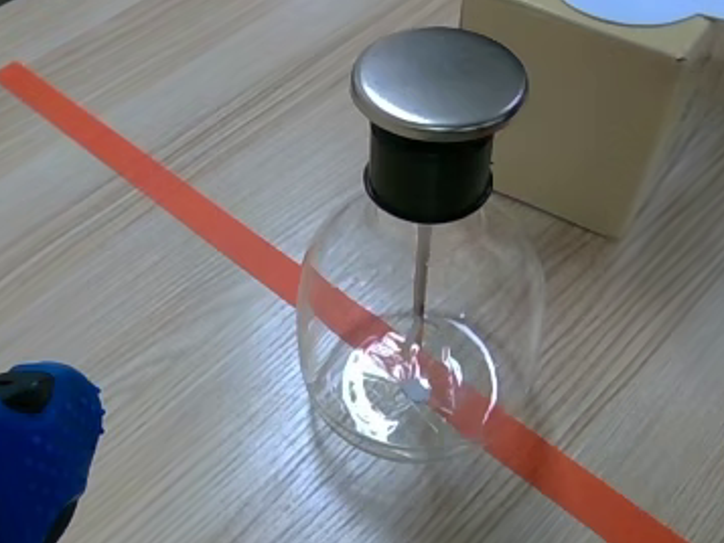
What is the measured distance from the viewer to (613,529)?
0.296 m

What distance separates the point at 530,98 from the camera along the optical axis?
0.365 metres

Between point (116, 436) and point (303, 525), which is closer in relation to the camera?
point (303, 525)

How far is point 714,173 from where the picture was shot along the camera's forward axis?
0.419 m

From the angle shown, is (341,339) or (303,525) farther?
(303,525)

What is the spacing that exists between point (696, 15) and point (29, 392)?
0.312 meters

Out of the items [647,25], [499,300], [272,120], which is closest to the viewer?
[499,300]

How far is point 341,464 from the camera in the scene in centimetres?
31.9

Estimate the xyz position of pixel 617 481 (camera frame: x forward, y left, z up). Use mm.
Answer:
(309, -101, -83)

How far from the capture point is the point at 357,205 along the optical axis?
0.277 meters

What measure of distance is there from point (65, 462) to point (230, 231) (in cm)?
31.2

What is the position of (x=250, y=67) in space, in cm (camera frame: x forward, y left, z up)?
(49.3, 6.7, 12.1)

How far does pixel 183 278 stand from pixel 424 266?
0.545 feet

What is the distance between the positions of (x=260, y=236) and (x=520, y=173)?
0.131 metres

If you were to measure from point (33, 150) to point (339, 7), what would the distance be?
211 millimetres

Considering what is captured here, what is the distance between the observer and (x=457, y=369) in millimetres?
286

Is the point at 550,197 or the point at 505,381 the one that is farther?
the point at 550,197

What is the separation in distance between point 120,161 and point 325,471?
8.77 inches

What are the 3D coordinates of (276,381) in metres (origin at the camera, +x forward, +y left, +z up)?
(0.346, 0.037, -0.049)

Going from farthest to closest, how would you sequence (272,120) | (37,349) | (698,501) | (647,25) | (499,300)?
(272,120) > (37,349) > (647,25) > (698,501) > (499,300)

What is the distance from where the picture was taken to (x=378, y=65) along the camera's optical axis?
230 mm

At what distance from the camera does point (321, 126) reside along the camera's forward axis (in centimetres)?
45.5

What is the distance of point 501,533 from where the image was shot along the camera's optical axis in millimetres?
297
